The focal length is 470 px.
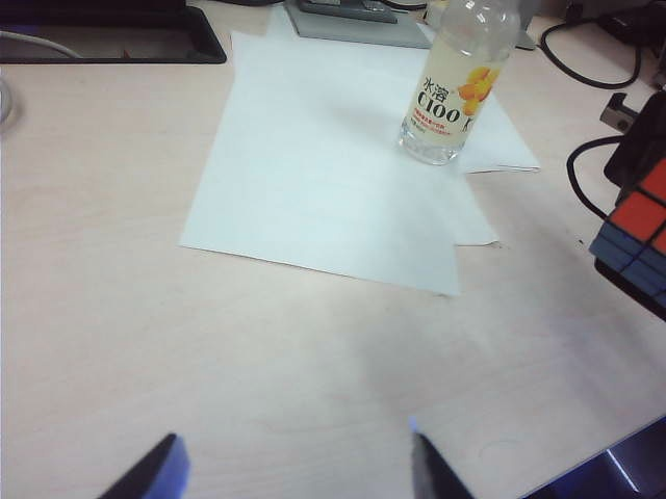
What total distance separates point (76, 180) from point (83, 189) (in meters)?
0.011

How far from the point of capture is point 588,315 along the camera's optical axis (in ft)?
1.253

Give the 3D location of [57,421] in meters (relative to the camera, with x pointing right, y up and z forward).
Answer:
(-0.144, -0.087, 0.241)

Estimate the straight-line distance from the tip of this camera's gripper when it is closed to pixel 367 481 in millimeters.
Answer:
188

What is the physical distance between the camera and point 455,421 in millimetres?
294

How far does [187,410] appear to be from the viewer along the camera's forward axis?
0.853 ft

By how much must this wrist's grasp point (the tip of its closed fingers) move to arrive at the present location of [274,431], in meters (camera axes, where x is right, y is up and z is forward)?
(-0.029, -0.063, 0.169)

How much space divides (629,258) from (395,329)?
0.151 meters

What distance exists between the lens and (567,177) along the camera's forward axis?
1.664 feet

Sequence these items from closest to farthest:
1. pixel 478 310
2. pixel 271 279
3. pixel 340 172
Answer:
pixel 271 279 < pixel 478 310 < pixel 340 172

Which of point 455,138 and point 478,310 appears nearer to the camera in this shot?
point 478,310

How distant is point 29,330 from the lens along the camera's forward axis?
0.266m

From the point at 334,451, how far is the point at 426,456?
193 millimetres

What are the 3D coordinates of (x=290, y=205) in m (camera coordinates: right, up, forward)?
(-0.041, 0.037, 0.379)

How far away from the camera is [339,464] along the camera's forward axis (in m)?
0.261

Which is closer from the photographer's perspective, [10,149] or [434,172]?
[10,149]

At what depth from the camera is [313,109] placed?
1.550 feet

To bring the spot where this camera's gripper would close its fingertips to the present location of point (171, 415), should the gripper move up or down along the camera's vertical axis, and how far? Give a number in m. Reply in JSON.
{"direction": "down", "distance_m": 0.051}

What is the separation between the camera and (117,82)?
423mm

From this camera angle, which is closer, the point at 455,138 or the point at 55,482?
the point at 55,482

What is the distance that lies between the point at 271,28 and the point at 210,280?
1.214 ft

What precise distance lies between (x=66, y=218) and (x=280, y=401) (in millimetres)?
191

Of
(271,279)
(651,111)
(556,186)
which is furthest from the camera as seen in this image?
(556,186)

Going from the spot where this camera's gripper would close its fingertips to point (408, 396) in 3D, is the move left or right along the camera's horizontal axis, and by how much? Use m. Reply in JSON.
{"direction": "right", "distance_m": 0.051}

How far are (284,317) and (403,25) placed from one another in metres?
0.499

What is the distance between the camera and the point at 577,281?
1.327ft

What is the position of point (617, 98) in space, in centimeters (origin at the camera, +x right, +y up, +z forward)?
(17.2, 9.5, 29.6)
